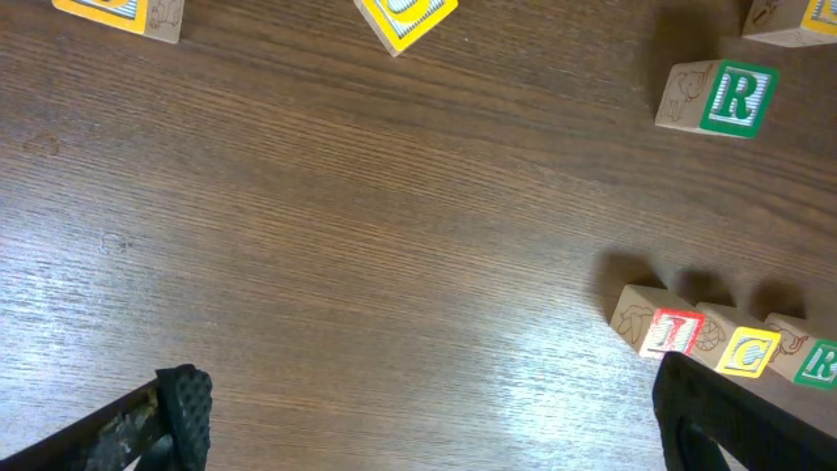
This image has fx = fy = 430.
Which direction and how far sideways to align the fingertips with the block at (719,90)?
13.3 cm to the right.

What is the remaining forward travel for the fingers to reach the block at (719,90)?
12.5 cm.

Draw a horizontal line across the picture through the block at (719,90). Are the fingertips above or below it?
Below.

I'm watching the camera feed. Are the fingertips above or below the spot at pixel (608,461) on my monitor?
Above.

